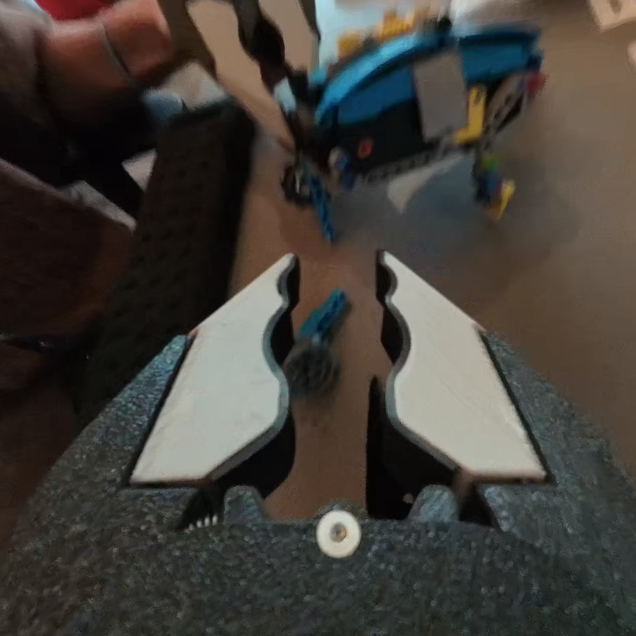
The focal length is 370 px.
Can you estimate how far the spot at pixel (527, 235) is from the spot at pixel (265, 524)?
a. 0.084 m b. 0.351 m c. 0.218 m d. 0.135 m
c
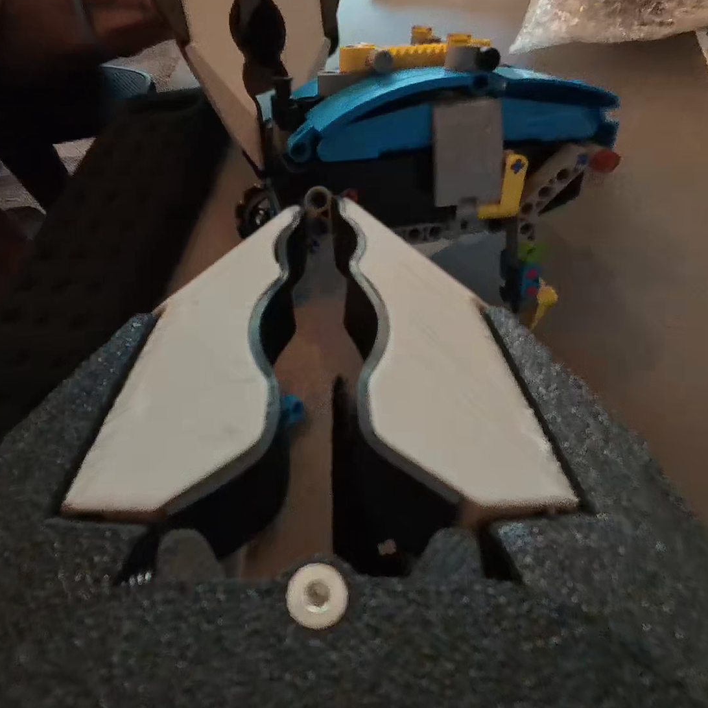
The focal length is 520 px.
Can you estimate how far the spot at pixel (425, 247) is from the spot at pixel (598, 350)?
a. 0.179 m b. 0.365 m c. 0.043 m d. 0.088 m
d
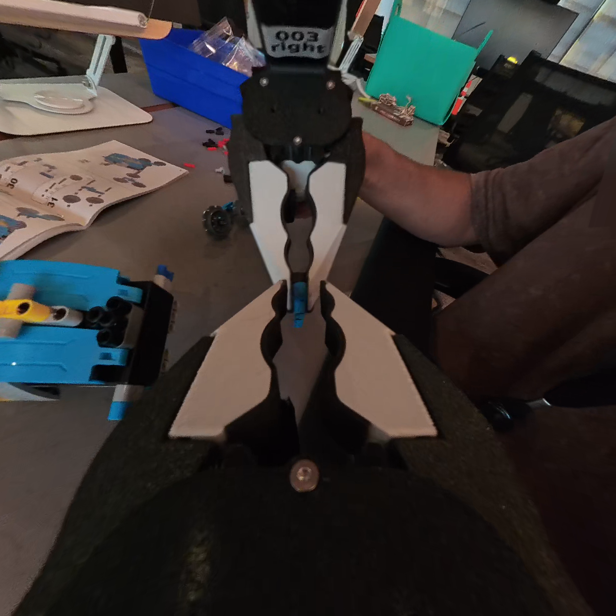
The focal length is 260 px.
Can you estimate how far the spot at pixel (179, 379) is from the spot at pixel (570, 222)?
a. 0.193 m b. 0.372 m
b
